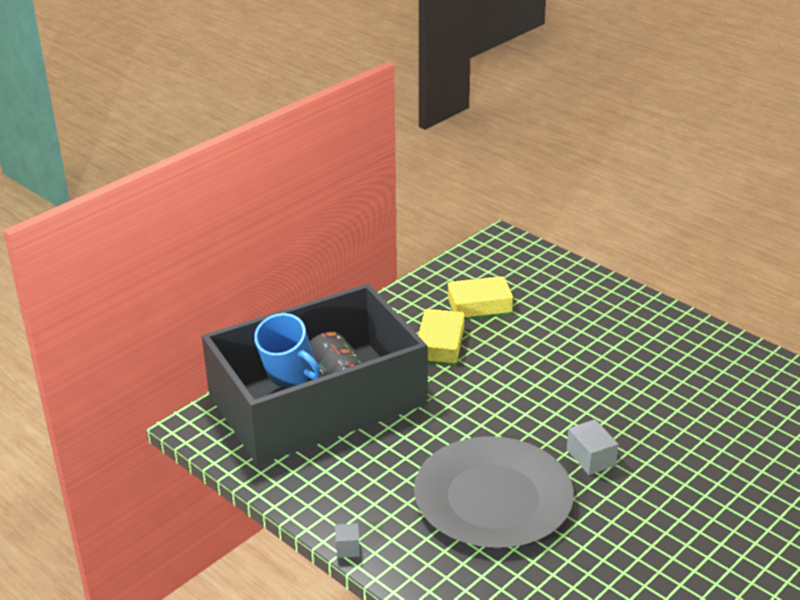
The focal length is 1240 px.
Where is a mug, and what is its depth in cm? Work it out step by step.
Position in the image: (282, 340)
Endpoints: (273, 316), (298, 384)
Size in pixels = sqrt((298 - 273)^2 + (384 - 316)^2) = 72 px
True size: about 11.3 cm
Distance from the camera = focal length * true size / size in pixels = 1240 * 11.3 / 72 = 194.6 cm
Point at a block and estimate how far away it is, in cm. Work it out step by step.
Position in the image: (347, 540)
Endpoints: (346, 524), (348, 556)
Size in pixels = sqrt((348 - 346)^2 + (556 - 524)^2) = 32 px
True size: about 4.4 cm
Distance from the camera = focal length * true size / size in pixels = 1240 * 4.4 / 32 = 170.5 cm
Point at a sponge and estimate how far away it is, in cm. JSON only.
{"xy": [442, 336], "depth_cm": 209.3}
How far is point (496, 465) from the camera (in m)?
1.88
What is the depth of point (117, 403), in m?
2.32
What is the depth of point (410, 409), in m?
1.99
